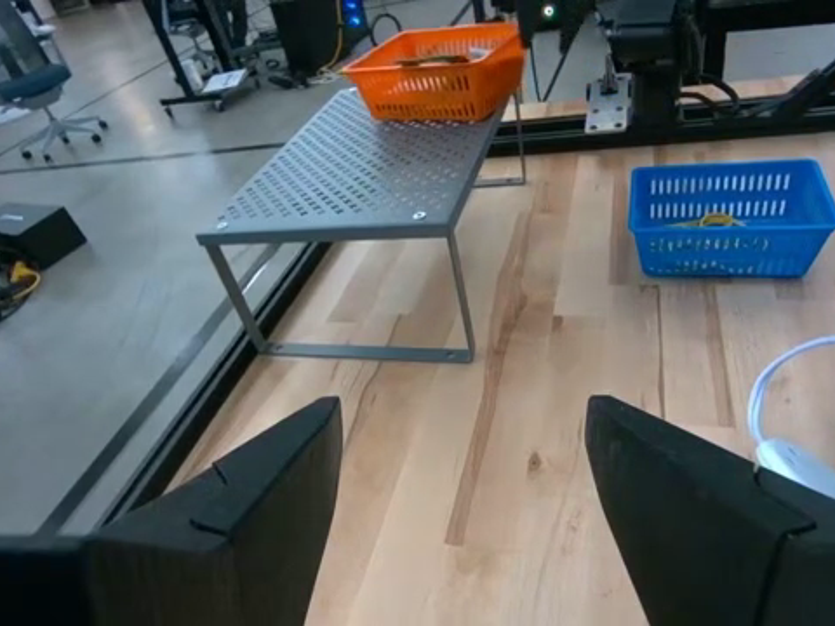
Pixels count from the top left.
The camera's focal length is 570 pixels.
The left-right offset of the grey perforated metal stand at (367, 179) with respect to the end effector is 5.2 cm left.
For the fingertips to be even with the grey perforated metal stand at (367, 179), the arm must advance 38.1 cm.
